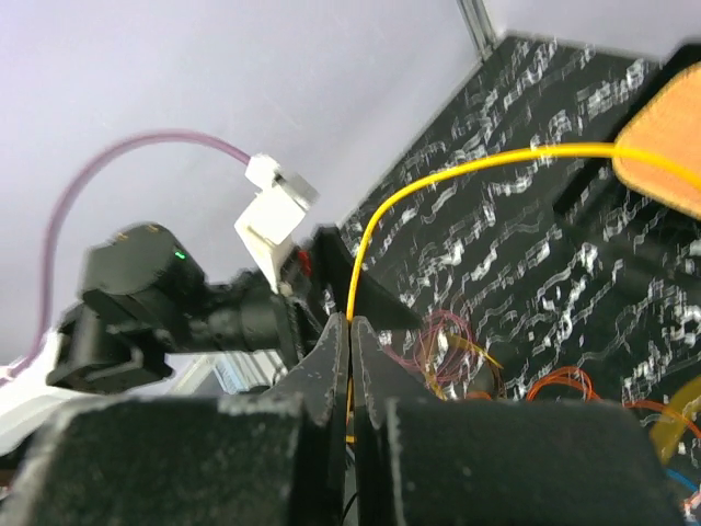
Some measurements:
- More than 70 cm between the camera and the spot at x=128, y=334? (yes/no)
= no
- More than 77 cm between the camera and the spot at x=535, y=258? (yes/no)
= no
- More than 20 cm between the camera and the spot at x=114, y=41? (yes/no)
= yes
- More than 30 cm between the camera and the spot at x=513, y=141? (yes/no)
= yes
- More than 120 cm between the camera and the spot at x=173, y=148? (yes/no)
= no
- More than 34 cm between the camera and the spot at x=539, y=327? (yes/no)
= yes
